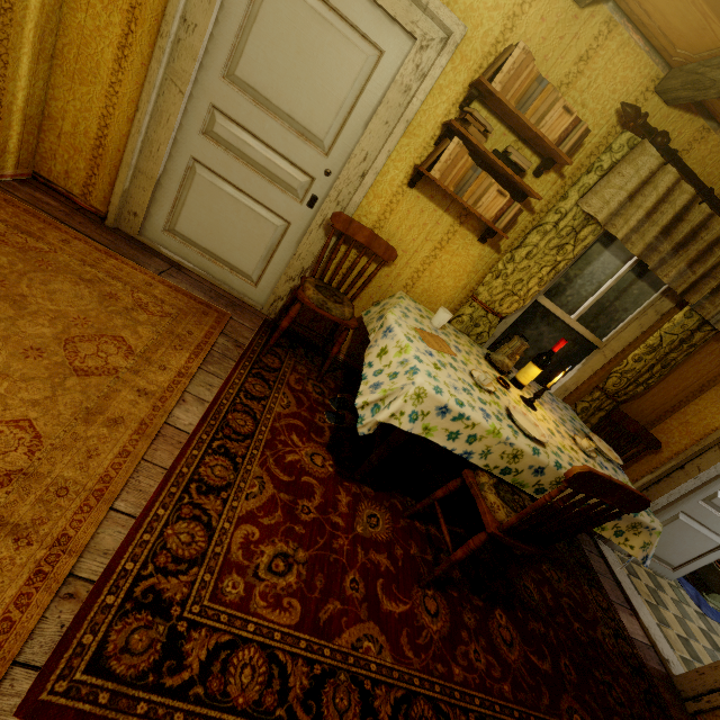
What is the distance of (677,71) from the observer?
2.16m

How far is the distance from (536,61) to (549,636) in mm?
3560

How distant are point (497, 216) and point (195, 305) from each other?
7.30ft

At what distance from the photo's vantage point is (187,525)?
148cm

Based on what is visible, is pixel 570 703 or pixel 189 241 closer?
pixel 570 703

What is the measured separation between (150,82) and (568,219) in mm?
2910

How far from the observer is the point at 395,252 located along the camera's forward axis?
271cm

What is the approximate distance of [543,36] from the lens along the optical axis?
217 centimetres

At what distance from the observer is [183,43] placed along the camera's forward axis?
2.23 meters

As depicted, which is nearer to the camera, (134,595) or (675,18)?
(134,595)

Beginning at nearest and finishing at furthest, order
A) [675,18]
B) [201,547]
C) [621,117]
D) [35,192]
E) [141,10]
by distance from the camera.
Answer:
[201,547] < [675,18] < [141,10] < [621,117] < [35,192]

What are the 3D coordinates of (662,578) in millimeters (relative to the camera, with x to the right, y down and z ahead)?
(3260, 2361, 3885)

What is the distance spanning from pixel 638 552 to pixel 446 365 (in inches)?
67.0

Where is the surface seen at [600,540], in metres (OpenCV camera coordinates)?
(2.42, 1.82, 3.62)

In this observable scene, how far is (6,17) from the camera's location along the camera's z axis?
1.92 metres

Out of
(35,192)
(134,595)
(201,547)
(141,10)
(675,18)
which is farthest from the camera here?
(35,192)

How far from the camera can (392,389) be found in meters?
1.80

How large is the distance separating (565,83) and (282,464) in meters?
2.92

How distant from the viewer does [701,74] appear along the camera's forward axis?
1972mm

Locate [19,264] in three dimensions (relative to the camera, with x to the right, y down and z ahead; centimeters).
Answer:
(-186, -52, 196)

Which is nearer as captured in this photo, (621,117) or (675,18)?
(675,18)

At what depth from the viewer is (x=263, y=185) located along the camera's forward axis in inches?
105

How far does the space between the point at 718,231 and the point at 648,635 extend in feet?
10.2
